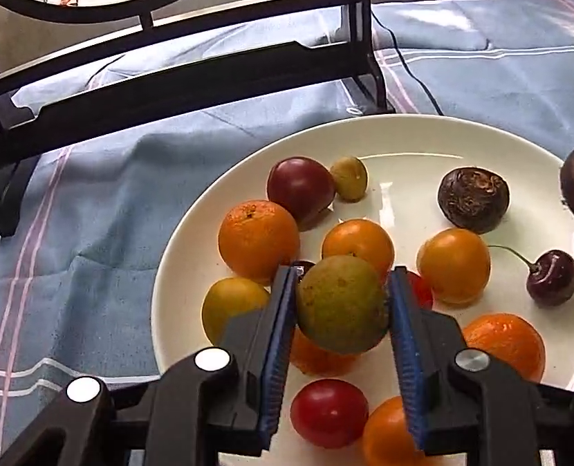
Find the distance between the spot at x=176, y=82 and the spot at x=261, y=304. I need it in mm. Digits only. 222
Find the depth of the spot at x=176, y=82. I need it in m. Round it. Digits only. 0.33
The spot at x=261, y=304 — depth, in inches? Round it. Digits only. 8
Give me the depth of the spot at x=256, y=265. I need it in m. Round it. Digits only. 0.22
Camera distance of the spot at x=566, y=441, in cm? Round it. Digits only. 6
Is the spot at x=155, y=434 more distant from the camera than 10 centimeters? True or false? false
